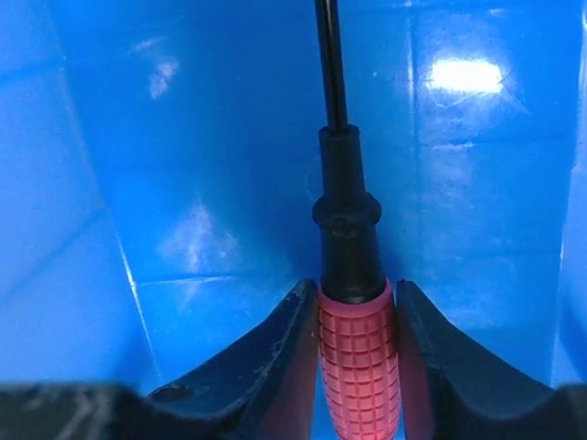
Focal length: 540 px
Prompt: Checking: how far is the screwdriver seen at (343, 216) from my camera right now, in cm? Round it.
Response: Depth: 12 cm.

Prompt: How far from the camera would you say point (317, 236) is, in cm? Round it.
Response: It's about 15 cm away.

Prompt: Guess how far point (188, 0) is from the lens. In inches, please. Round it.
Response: About 5 in from the camera.

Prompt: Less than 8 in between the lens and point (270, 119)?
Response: Yes.

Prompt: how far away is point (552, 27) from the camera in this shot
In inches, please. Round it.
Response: The depth is 5 in.

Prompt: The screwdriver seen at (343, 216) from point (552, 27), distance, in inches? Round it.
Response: I'd say 3 in.

